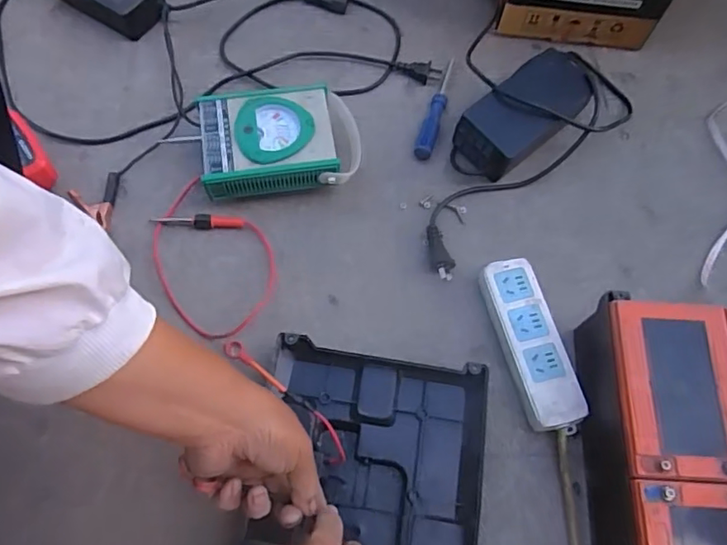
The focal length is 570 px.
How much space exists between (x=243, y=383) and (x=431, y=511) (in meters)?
0.24

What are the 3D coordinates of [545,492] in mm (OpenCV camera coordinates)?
(174, 210, 544)

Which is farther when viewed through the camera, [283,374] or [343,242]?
[343,242]

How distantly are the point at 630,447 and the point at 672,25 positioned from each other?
2.012ft

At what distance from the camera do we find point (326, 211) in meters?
0.64

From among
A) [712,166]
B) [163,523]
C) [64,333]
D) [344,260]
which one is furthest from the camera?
[712,166]

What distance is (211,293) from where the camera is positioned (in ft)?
1.99

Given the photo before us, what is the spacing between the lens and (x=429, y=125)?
2.255ft

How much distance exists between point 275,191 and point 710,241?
0.50 m

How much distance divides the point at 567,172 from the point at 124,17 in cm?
58.9

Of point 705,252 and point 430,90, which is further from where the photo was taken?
point 430,90

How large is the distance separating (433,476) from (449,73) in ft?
1.59

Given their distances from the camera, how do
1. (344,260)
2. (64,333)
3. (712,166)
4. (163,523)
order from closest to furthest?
(64,333) → (163,523) → (344,260) → (712,166)

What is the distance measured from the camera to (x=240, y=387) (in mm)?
381

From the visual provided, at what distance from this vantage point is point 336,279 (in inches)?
24.20

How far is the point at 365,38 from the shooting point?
0.75 m

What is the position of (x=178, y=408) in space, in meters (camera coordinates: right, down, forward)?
(-0.114, 0.084, 0.352)

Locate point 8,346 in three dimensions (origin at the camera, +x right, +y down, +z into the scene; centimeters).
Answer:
(-17.4, 3.6, 28.0)

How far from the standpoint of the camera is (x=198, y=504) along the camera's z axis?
1.756 feet

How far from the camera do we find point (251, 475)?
16.79 inches

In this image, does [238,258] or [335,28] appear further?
[335,28]

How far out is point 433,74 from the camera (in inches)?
28.49

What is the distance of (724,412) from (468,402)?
0.697ft
